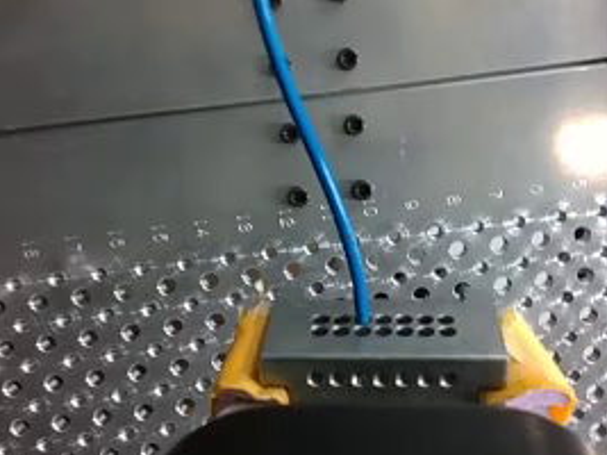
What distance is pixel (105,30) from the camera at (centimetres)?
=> 32.1 cm.
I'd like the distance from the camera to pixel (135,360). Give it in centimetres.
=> 33.9 cm.
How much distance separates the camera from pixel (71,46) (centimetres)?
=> 32.3 cm.
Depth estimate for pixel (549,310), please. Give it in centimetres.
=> 32.4 cm.
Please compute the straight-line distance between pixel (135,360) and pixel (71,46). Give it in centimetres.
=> 14.8 cm.
